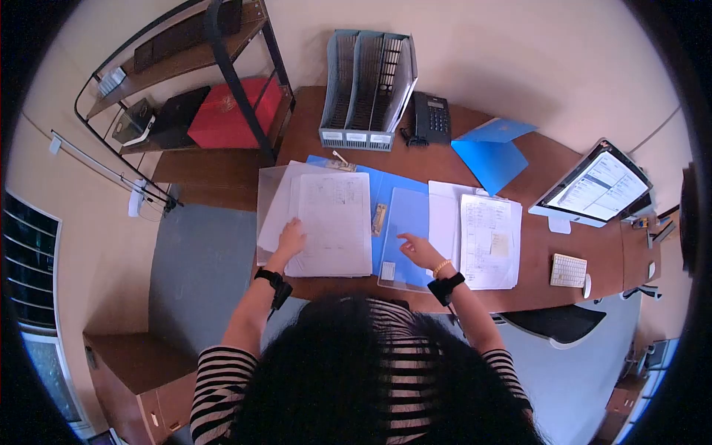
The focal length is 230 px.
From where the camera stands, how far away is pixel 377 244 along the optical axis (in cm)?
63.1

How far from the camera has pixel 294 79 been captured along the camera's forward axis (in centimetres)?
73.7

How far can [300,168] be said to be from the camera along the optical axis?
27.15 inches

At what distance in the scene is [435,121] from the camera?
70.0 cm

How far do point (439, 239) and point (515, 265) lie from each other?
29.6 centimetres

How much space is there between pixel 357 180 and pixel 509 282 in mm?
586

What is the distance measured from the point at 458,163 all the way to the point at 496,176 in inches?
6.25

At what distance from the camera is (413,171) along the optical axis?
0.691 meters

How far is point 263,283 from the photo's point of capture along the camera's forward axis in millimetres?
419

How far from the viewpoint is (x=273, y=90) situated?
64.5cm

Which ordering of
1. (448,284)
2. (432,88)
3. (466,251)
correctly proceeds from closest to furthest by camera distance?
(448,284) → (466,251) → (432,88)

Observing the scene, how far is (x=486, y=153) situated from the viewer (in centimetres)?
68.9

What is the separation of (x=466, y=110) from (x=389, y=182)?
43.0cm

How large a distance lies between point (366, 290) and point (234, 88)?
24.48 inches

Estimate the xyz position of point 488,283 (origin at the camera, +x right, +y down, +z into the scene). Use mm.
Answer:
(421, 191, 582)

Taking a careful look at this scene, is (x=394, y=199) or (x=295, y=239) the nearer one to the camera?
(x=295, y=239)

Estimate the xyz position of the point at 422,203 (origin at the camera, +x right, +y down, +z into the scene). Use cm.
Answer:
(21.9, -5.3, 66.6)

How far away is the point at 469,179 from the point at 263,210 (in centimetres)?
66.9

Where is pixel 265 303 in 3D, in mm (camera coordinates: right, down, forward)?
(-168, 164, 407)

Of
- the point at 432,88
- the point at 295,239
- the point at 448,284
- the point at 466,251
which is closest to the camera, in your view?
the point at 448,284

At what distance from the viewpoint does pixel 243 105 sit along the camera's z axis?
49.8 centimetres

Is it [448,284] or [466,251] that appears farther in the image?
[466,251]
